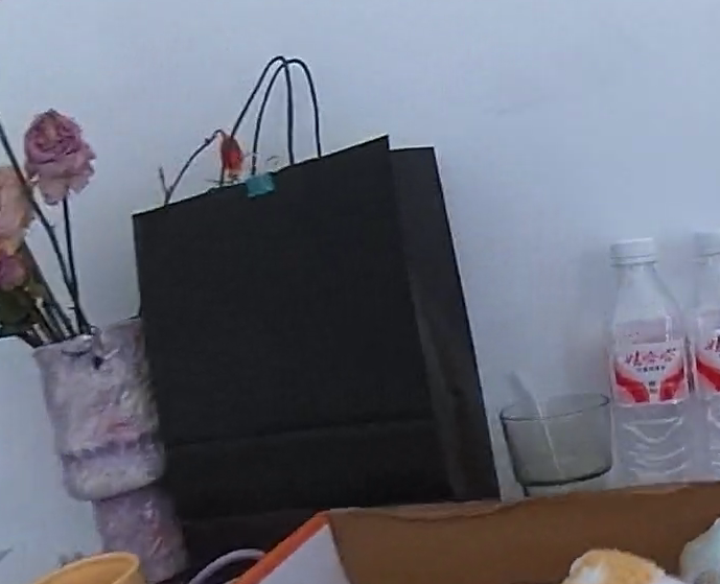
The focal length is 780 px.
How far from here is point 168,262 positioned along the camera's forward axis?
0.64m

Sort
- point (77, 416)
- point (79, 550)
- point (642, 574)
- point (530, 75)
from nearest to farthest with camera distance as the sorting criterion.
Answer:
1. point (642, 574)
2. point (530, 75)
3. point (77, 416)
4. point (79, 550)

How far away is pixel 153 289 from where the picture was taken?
0.65m

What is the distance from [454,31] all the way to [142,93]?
32.1 centimetres

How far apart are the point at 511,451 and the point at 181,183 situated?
37.5 centimetres

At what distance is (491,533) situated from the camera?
1.620 feet

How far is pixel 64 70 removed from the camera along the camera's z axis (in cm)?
80.5

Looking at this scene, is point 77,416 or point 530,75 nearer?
point 530,75

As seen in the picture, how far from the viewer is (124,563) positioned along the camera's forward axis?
53.3 cm

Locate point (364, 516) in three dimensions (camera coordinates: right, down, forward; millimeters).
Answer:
(1, 156, 531)

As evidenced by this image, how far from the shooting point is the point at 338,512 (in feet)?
1.77

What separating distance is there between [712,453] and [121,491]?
1.669 feet

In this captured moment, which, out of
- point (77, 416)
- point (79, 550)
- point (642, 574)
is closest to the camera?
point (642, 574)

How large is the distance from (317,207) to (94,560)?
0.31 metres

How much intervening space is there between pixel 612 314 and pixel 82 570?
44.5 centimetres

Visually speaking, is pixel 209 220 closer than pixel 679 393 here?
No

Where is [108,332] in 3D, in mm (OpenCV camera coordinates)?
(-226, 26, 675)

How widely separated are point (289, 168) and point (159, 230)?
13.2cm

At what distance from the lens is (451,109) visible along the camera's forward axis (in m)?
0.64

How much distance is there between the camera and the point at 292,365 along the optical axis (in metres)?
0.59

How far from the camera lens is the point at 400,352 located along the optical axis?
547mm

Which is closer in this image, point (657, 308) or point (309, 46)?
point (657, 308)

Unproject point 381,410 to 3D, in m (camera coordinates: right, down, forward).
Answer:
(0.016, 0.085, 0.559)
